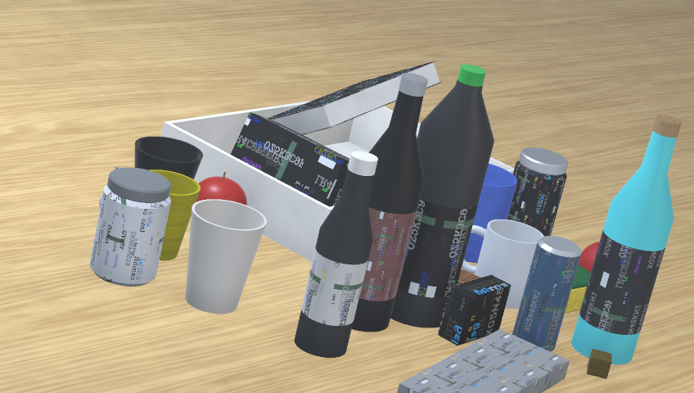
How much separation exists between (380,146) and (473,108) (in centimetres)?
11.8

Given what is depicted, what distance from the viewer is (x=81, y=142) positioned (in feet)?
8.466

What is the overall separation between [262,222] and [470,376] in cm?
29.6

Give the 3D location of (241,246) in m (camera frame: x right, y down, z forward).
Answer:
(-0.118, 0.055, 2.127)

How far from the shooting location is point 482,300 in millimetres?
2227

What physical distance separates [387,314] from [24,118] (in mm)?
684

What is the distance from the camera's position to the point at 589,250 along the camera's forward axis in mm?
2456

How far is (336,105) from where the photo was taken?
2.496 metres

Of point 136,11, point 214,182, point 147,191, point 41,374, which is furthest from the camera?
point 136,11

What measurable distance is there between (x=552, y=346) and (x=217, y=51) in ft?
3.450

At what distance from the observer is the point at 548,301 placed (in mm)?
2224

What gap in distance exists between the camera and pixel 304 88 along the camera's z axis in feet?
9.934

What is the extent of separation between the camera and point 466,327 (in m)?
2.221

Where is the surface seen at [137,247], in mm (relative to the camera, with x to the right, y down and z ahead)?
(-238, 58, 2157)

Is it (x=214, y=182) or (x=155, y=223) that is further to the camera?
(x=214, y=182)

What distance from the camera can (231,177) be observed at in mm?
2437

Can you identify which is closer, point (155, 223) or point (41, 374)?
point (41, 374)
